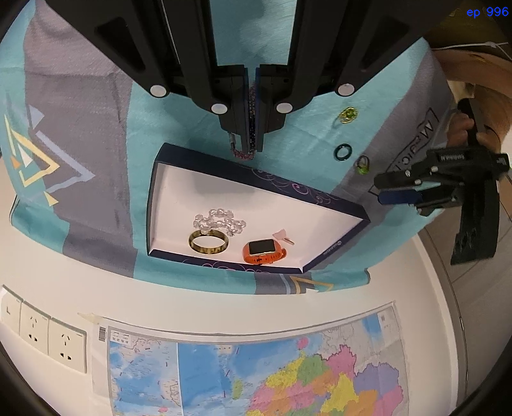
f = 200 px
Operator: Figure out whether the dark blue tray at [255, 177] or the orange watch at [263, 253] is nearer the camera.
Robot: The dark blue tray
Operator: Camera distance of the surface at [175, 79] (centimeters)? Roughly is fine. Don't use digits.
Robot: Six centimetres
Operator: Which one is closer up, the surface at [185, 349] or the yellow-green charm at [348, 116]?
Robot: The yellow-green charm at [348, 116]
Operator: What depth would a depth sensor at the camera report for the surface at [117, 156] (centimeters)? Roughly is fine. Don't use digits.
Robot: Seventeen centimetres
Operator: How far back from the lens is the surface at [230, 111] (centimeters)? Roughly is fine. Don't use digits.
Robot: Eight centimetres
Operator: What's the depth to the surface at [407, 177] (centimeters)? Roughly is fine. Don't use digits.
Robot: Fifteen centimetres
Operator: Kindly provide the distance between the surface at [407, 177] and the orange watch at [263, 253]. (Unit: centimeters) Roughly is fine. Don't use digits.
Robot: Twenty-two centimetres
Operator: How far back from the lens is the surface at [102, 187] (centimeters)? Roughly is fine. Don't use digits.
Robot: Nineteen centimetres
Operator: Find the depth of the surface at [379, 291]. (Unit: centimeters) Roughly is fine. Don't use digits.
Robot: Fifty-seven centimetres
